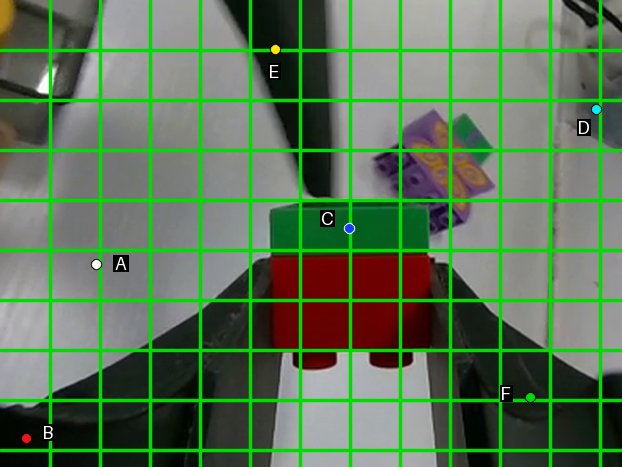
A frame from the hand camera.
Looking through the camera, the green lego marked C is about 126 millimeters away.
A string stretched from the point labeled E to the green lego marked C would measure 44 millimeters.
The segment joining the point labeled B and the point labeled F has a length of 50 millimeters.
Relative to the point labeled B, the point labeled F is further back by 23 millimeters.
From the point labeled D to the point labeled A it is 402 millimeters.
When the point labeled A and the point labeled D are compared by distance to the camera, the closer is the point labeled A.
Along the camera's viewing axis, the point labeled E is 139 millimeters out.
